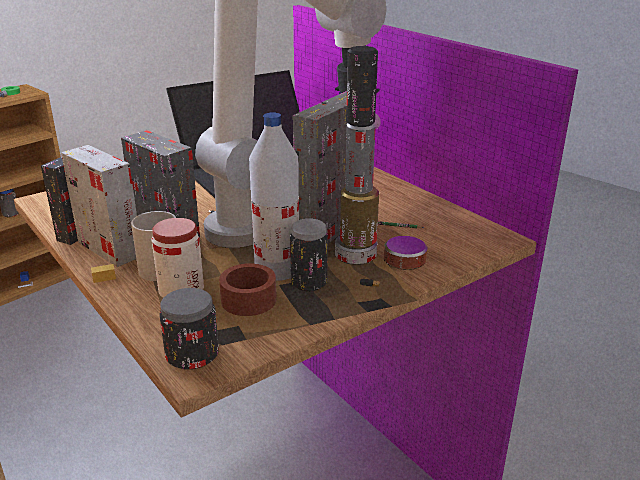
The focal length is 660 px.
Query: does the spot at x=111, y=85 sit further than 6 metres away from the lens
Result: no
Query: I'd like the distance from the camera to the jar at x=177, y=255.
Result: About 1.15 metres.
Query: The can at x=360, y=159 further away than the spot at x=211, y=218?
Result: no
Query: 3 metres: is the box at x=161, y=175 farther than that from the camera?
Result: no
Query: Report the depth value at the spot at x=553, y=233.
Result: That's 3.34 metres.
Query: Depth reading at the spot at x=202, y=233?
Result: Depth: 1.43 metres.
